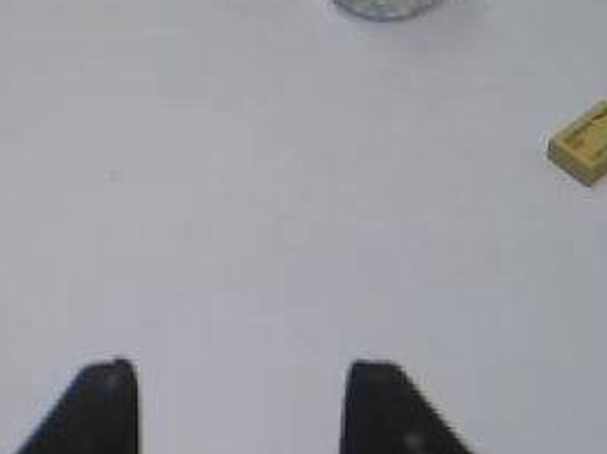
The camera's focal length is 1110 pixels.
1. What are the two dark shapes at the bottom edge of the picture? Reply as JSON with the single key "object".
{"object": "gripper fingers"}
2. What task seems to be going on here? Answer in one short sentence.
An open gripper is above a white surface, perhaps about to pick something up, but it isn't holding anything yet.
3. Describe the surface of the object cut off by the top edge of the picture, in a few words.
Mottled, pale grey and glassy-looking
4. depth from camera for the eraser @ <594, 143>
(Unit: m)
0.445
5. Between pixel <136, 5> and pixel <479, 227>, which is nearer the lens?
pixel <479, 227>
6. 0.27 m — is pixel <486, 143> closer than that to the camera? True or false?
False
